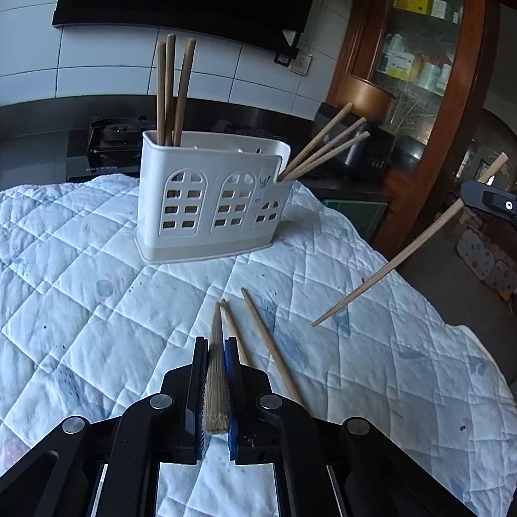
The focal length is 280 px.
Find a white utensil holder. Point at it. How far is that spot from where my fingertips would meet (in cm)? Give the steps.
Where the fingertips would meet: pixel (216, 348), depth ≈ 13.1 cm
White utensil holder: pixel (212, 197), depth ≈ 30.0 cm
Ahead = object depth - fingertip depth = 30.0 - 13.1 = 16.9 cm
Right of the fingertips ≈ -0.4 cm
Down from the fingertips ≈ -11.8 cm
Distance = √(ahead² + right² + down²) = √(16.9² + (-0.4)² + (-11.8)²) = 20.6 cm
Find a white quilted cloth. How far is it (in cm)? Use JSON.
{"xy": [46, 320], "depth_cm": 23.7}
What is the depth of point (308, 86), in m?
1.046
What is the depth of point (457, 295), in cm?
206.8
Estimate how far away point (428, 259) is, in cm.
243.8
